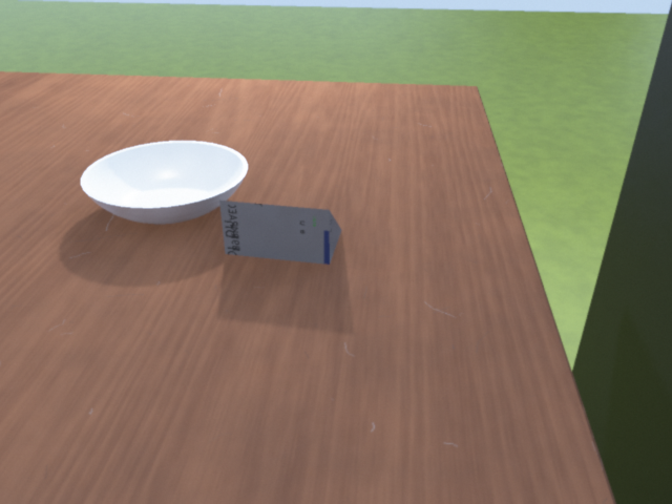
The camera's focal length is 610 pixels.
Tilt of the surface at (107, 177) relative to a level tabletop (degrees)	52 degrees
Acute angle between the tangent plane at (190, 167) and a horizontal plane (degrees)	43 degrees
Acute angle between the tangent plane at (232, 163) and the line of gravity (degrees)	31 degrees
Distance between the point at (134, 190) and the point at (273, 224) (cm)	16.5 cm
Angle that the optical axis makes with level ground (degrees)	31 degrees
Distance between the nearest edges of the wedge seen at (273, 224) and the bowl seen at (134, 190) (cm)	1.7 cm
